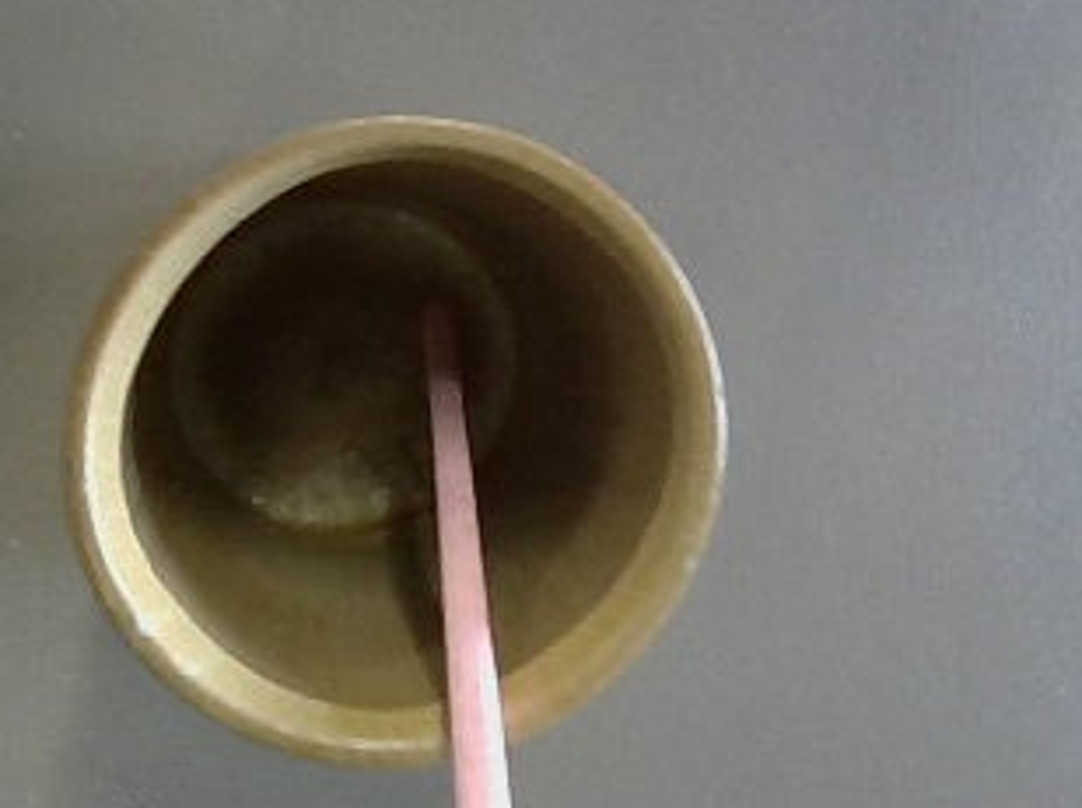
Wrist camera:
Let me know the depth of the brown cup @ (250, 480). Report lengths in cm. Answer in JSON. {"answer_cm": 30.0}
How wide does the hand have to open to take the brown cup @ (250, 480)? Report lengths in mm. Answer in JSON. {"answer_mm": 89}
